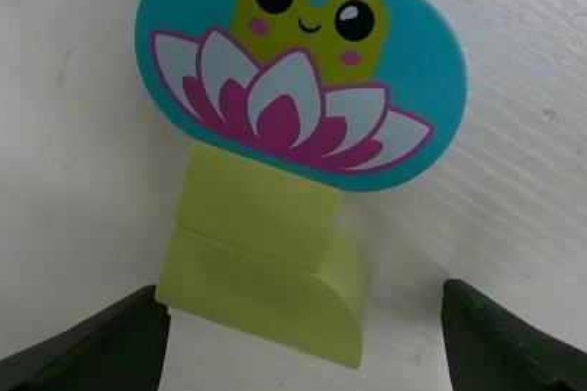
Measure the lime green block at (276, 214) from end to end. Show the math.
True size ≈ 3.2 cm
Edge pixels: (185, 184), (333, 233)
Size in pixels = √((333 − 185)² + (233 − 184)²) = 156 px
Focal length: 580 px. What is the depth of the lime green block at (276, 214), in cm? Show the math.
Depth = focal length × true size / size in pixels = 580 × 3.2 / 156 = 11.9 cm
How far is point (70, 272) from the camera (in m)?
0.16
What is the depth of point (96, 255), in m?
0.16
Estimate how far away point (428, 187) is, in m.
0.14
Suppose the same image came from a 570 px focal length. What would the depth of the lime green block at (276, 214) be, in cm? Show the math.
Depth = focal length × true size / size in pixels = 570 × 3.2 / 156 = 11.7 cm
